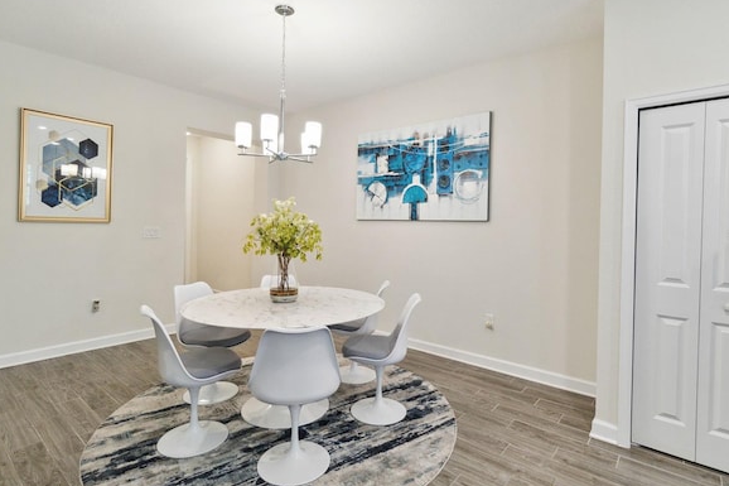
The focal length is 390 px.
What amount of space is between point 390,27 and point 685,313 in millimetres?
2632

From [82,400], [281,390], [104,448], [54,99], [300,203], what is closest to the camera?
[281,390]

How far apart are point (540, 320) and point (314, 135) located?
7.62 feet

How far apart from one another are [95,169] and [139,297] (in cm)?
136

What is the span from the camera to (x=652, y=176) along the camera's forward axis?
2193 mm

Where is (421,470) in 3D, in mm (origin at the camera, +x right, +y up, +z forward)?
(294, -1162, 2014)

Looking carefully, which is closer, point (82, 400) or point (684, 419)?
point (684, 419)

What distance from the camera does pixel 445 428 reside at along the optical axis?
2.43 meters

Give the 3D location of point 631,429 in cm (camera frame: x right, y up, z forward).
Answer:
(156, -109, 229)

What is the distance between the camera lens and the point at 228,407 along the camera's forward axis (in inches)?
105

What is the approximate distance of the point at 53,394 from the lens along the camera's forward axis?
2.85 metres

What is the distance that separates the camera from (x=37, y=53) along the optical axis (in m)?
3.41

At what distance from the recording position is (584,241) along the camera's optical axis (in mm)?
2966

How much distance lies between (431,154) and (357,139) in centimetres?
107

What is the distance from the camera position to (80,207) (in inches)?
146

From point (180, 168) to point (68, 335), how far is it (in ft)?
6.52

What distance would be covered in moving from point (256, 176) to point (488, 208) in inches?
134

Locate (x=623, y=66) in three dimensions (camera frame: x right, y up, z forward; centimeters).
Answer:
(152, 104, 225)

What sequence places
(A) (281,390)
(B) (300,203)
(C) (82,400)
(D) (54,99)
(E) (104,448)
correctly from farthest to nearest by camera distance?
(B) (300,203) > (D) (54,99) > (C) (82,400) > (E) (104,448) > (A) (281,390)

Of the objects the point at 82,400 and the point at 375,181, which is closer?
the point at 82,400

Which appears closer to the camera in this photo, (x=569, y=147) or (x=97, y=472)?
(x=97, y=472)

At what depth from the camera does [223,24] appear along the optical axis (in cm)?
285

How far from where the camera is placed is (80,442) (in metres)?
2.24
